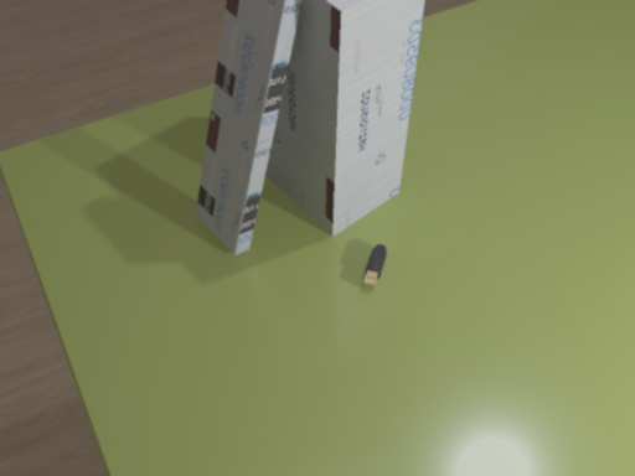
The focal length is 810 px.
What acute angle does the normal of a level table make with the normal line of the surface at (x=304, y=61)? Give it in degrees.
90 deg
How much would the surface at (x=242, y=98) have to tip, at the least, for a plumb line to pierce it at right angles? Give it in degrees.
75 deg
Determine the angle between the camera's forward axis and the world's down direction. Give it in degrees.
38 deg
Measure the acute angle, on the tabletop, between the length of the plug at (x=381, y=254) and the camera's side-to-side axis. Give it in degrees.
74 deg
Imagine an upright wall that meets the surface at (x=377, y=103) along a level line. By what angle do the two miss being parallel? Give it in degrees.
0 deg
